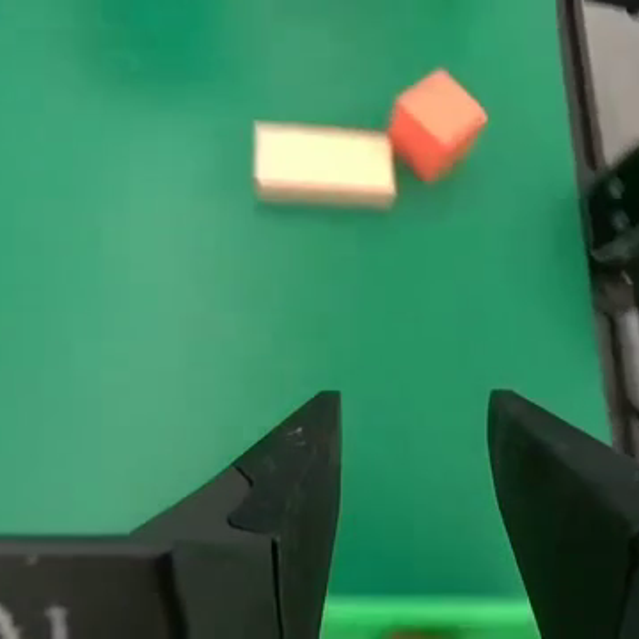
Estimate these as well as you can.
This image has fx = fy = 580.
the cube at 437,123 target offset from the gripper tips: right: 22 mm; up: 53 mm; forward: 169 mm
